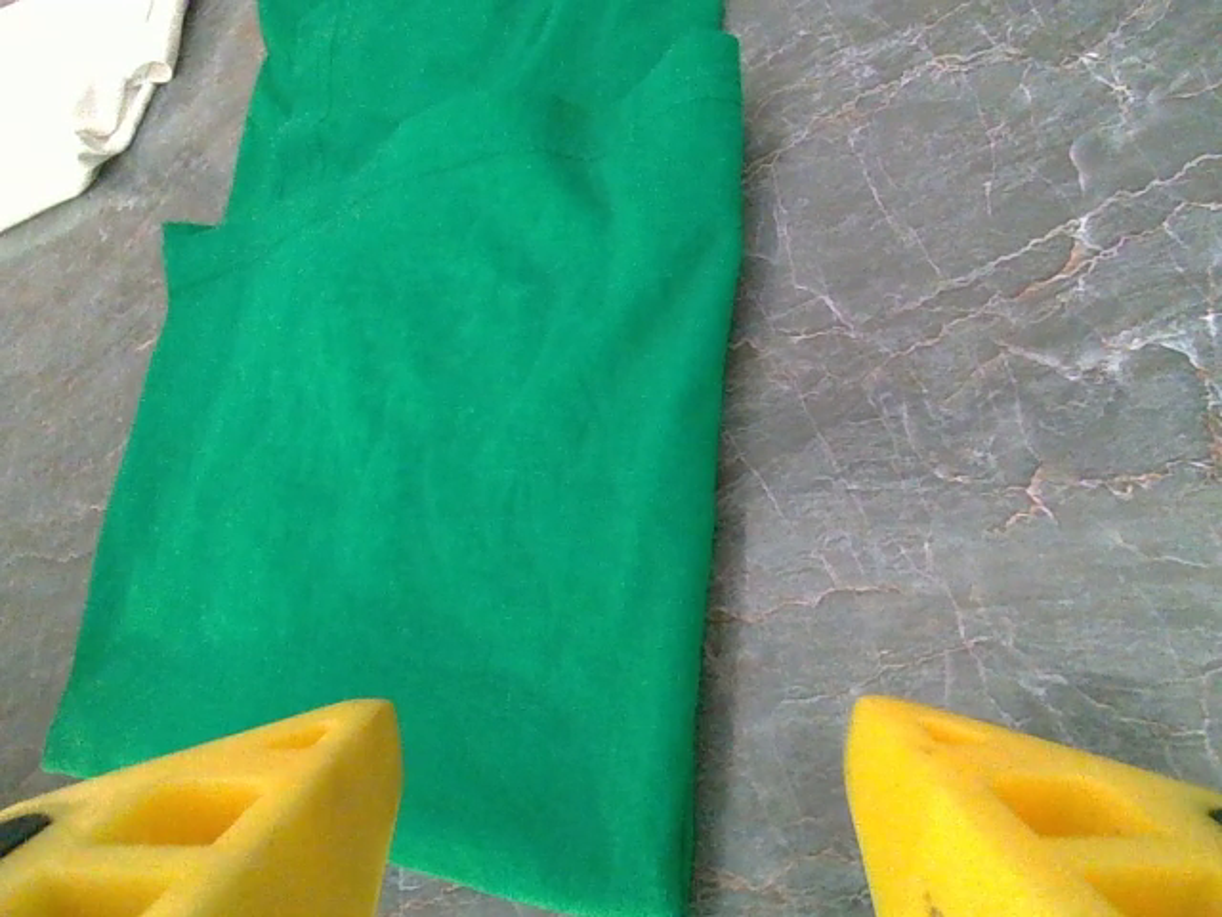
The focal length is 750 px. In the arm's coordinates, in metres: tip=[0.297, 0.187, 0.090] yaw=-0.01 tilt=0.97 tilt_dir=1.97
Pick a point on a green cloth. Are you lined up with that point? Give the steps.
Green cloth: at (417, 472)
Where the gripper would land if lowered vertically: (805, 745)
Gap right in the picture ≈ -0.105 m
Gap up in the picture ≈ 0.077 m
Picture right, in the arm's axes = (cos(yaw), sin(yaw)) = (cos(-0.01), sin(-0.01)) = (1.000, -0.010)
Picture up, in the arm's axes = (-sin(yaw), cos(yaw)) = (0.010, 1.000)
Move = gap right × picture right + gap up × picture up = -0.105 × (1.000, -0.010) + 0.077 × (0.010, 1.000) = (-0.104, 0.078) m
Goal = tip + move = (0.297, 0.187) + (-0.104, 0.078) = (0.193, 0.265) m
Length of the move = √((-0.104)² + 0.078²) = 0.130 m
Lined up (within 0.02 m)? 0.130 ≥ 0.02, so no
